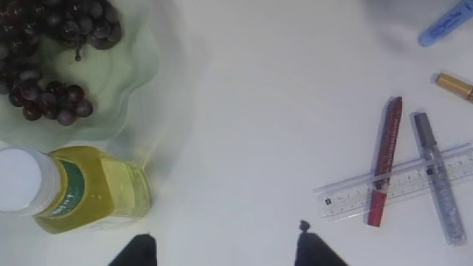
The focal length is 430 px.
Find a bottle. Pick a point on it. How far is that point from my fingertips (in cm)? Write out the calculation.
Where the fingertips would meet: pixel (225, 265), depth ≈ 12.0 cm
Bottle: pixel (71, 188), depth ≈ 28.6 cm
Forward = object depth − fingertip depth = 28.6 − 12.0 = 16.6 cm
Right of the fingertips ≈ -9.9 cm
Down from the fingertips ≈ -0.8 cm
Straight-line distance = √(forward² + right² + down²) = √(16.6² + (-9.9)² + (-0.8)²) = 19.3 cm
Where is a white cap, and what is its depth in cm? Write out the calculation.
Position in the image: (20, 178)
Opposite edges: (20, 148), (20, 215)
Size in the image = 215 − 148 = 67 px
Real size ≈ 3.9 cm
Depth = focal length × real size / size in the image = 430 × 3.9 / 67 = 25.0 cm
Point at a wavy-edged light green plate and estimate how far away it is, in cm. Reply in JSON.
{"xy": [110, 74], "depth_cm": 47.1}
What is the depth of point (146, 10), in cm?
43.4
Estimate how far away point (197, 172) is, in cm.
45.0
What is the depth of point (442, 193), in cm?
41.9
